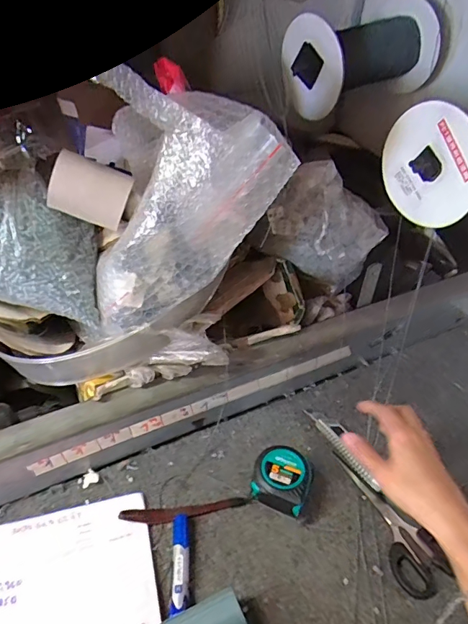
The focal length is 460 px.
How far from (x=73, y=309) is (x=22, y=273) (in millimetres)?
60

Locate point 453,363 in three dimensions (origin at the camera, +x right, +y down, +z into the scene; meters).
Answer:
(0.337, 0.079, 0.707)

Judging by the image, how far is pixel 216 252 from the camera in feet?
1.520

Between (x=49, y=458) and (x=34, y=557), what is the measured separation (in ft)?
0.318

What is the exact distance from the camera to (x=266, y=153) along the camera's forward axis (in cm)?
38.8

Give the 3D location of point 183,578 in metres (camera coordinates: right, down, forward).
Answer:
(-0.048, 0.256, 0.432)

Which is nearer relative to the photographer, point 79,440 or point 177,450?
point 79,440

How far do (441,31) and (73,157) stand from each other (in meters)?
0.664

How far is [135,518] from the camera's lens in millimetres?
481

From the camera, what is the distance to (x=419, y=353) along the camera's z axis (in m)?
0.725

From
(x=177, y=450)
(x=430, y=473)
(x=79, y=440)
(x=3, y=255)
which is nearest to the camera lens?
(x=430, y=473)

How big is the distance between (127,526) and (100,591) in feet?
0.209

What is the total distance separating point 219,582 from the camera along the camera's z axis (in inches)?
17.57

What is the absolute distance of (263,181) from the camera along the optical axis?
403 mm

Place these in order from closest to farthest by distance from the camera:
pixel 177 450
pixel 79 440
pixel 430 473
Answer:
pixel 430 473 → pixel 79 440 → pixel 177 450

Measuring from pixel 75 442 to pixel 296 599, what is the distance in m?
0.270

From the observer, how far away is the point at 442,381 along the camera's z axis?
0.666 meters

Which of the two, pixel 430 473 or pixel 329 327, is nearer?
pixel 430 473

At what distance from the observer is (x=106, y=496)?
510 millimetres

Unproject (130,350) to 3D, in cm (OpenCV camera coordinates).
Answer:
(-11.2, 4.2, 49.3)

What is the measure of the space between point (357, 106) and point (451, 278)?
395 millimetres

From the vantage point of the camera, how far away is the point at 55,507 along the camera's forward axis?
0.497 meters

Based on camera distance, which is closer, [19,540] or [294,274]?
[19,540]
